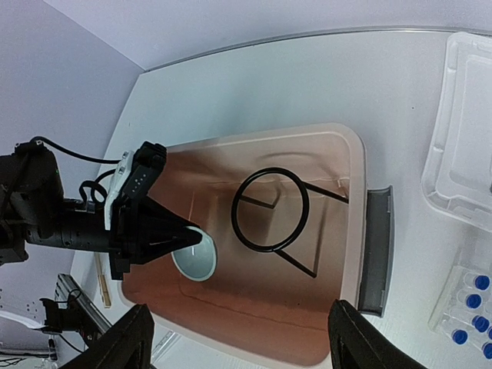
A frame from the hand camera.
Input: Sorting detections by x descending, would the white rectangular lid come before or after an object sitting exactly at the image centre?
Output: before
Input: Moving the white rectangular lid the greatest distance sideways to touch a side border, which border, right or left, would it touch?
Output: left
